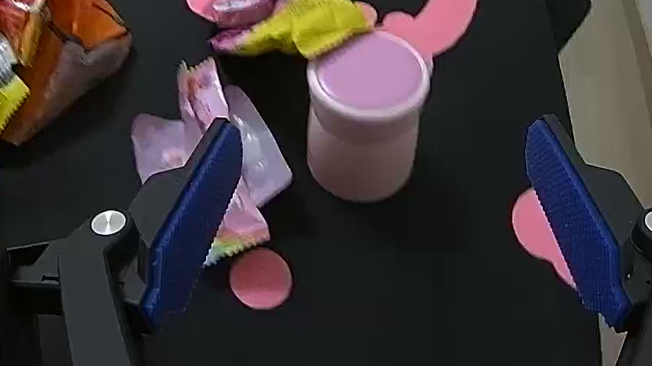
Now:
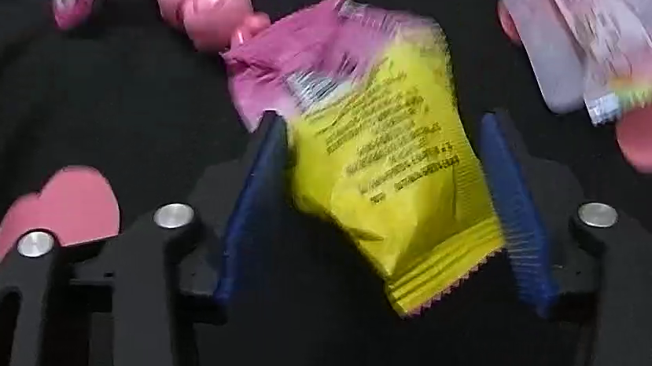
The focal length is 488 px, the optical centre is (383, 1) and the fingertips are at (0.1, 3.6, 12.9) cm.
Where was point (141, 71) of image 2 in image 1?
out of view
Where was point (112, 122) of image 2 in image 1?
out of view
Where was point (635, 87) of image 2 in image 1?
[224, 239]
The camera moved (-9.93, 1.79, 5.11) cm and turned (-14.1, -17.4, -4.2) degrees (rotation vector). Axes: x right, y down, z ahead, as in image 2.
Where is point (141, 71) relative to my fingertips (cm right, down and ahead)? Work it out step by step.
In image 1: out of view, so can't triangulate
Estimated depth ≈ 20.1 cm
Right of the camera ≈ -11.0 cm
Down from the camera ≈ 3.2 cm
Offset = (right, down, depth) - fingertips = (-11.0, 3.2, 20.1) - (0.1, 3.6, 12.9) = (-11.1, -0.4, 7.2) cm
Is that point where the fingertips would close? no
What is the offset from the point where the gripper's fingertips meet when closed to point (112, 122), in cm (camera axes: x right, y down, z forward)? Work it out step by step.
In image 1: out of view, so can't triangulate
Estimated depth ≈ 18.5 cm
Right of the camera ≈ -11.9 cm
Down from the camera ≈ 5.3 cm
Offset = (right, down, depth) - fingertips = (-11.9, 5.3, 18.5) - (0.1, 3.6, 12.9) = (-12.0, 1.7, 5.6) cm
Is that point where the fingertips would close? no
